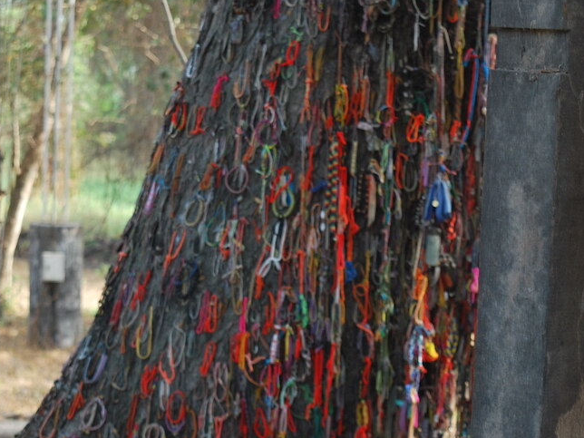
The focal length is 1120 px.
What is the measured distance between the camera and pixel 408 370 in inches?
144

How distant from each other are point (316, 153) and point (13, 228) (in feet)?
39.1

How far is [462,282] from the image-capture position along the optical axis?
3.72 meters

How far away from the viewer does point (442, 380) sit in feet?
12.2

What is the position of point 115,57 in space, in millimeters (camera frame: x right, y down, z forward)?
(-3088, -2825, 19647)

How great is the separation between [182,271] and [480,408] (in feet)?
5.38

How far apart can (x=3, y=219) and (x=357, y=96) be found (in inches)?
562

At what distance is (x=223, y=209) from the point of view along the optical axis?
3723 millimetres

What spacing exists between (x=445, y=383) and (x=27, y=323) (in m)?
11.1

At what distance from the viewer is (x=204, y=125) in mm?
3842

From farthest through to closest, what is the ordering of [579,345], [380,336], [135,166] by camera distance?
1. [135,166]
2. [380,336]
3. [579,345]

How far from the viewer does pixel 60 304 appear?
13.1 meters

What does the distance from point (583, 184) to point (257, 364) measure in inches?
63.0

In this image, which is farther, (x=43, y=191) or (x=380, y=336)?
(x=43, y=191)

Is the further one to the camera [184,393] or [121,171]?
[121,171]

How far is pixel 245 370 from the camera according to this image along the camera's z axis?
3.60 metres

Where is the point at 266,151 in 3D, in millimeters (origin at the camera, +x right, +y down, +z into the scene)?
(-85, -217, 3667)

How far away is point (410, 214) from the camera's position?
12.2 ft

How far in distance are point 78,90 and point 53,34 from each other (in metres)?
4.44

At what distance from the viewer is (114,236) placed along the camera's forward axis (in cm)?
2290

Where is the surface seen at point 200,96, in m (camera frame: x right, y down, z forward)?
(-0.32, -0.42, 3.89)

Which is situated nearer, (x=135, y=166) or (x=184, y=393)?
(x=184, y=393)

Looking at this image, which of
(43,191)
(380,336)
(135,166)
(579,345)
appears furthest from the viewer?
(135,166)
